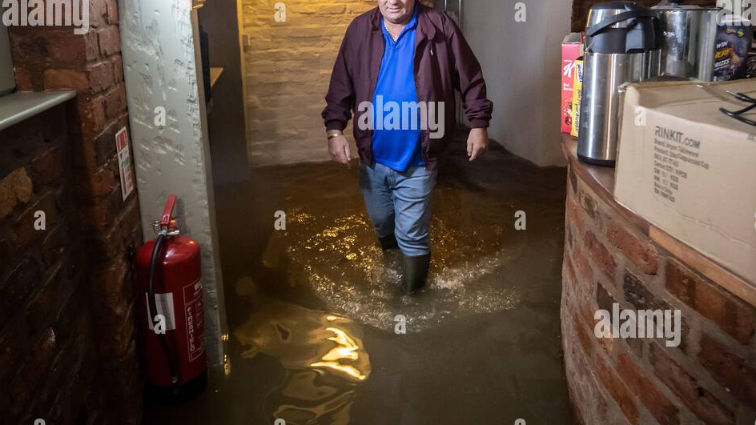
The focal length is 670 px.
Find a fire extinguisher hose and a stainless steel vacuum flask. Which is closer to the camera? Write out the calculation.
Fire extinguisher hose: pixel (152, 307), depth: about 182.6 cm
Stainless steel vacuum flask: pixel (609, 72), depth: about 157.3 cm
Comparison: 157.3 < 182.6
Closer: stainless steel vacuum flask
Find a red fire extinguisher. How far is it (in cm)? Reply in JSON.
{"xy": [172, 307], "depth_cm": 184.4}
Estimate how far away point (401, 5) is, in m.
2.394
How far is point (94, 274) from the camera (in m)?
1.695
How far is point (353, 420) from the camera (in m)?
1.891
